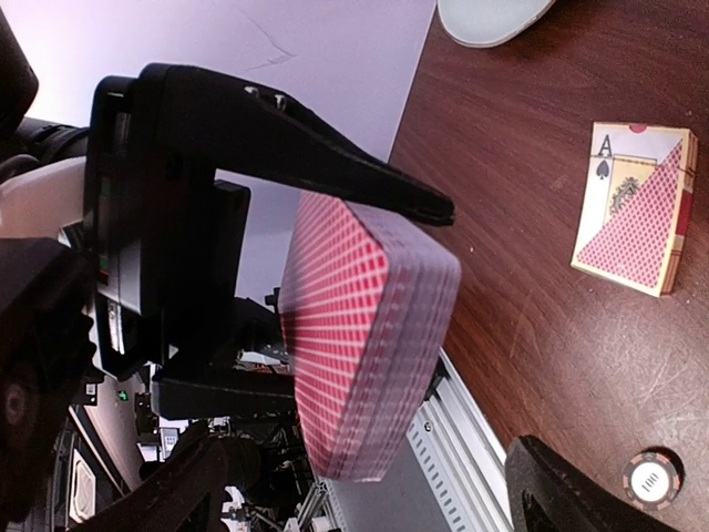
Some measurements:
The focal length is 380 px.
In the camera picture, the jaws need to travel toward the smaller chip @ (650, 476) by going down.
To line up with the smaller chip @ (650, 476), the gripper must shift right.
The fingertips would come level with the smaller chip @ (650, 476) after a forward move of 25 mm.
